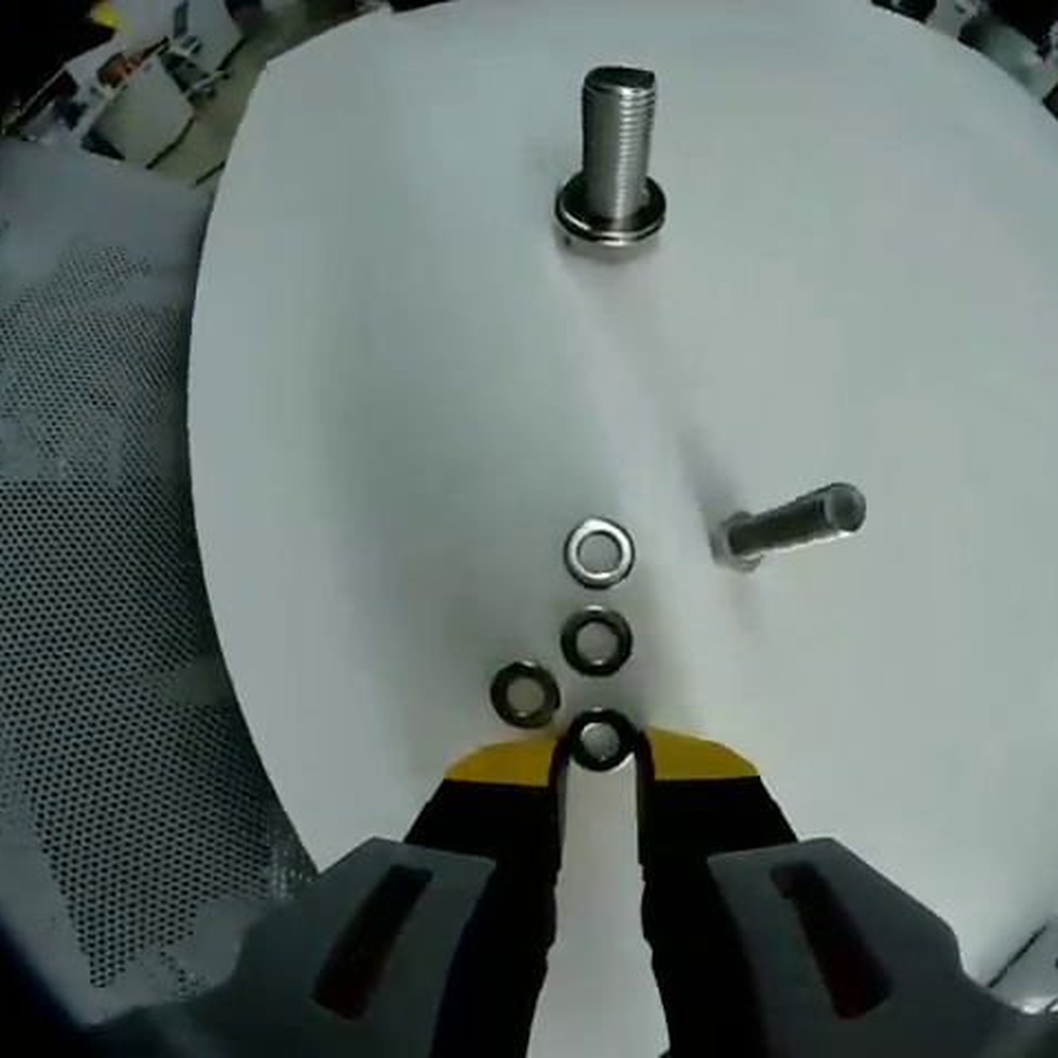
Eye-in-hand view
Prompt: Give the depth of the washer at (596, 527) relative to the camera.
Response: 12.8 cm

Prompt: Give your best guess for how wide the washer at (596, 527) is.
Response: 1.9 cm

